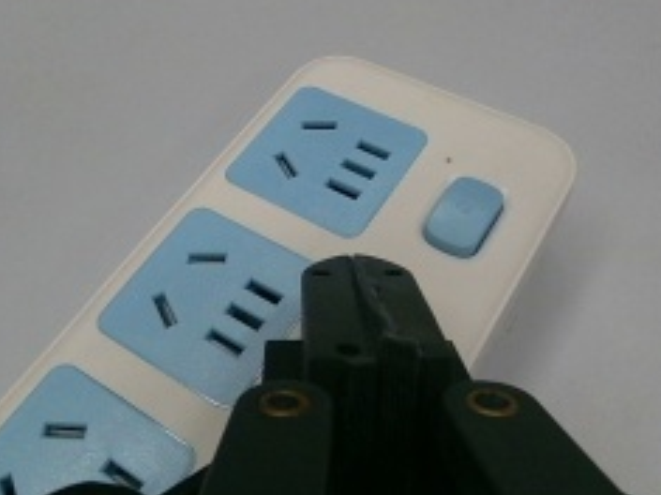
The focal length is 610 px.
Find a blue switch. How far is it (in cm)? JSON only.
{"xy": [462, 215], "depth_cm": 12.2}
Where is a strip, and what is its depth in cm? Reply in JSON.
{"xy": [212, 305], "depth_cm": 11.8}
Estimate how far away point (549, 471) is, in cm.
6.2
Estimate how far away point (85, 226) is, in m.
0.168
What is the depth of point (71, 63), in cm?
20.1
